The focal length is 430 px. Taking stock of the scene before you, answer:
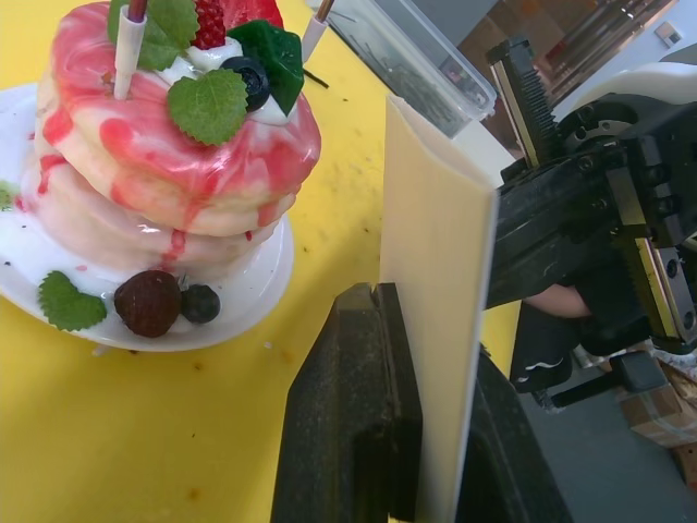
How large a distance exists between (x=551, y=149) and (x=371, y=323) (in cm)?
10.5

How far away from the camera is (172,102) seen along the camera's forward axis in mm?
95

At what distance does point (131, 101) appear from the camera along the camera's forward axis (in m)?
0.10

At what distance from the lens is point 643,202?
0.12m

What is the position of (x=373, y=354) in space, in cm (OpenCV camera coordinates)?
(0.4, 1.4, 6.4)

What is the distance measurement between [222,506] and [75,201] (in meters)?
0.09

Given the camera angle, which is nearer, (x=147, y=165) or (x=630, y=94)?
(x=147, y=165)

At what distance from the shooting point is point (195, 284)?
134 millimetres

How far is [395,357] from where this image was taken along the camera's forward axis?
2.47 inches

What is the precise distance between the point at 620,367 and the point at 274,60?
100.4cm

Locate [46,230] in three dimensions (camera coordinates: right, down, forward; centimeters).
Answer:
(-8.5, -0.9, 12.0)

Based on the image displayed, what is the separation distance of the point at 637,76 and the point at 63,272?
181mm

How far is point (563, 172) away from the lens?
0.12 meters

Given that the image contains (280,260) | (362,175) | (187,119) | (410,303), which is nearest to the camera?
(410,303)

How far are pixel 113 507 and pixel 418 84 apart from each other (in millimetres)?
431

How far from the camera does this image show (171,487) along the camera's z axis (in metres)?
0.11

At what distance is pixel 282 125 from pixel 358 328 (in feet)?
0.24

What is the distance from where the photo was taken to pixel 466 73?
1.589 feet

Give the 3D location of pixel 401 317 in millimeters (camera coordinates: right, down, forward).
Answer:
(8, 9, 69)

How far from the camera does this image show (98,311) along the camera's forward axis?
0.12 meters

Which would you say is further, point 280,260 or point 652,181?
point 280,260

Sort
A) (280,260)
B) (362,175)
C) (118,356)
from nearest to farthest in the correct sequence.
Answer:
(118,356), (280,260), (362,175)

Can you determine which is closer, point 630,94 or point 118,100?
point 118,100
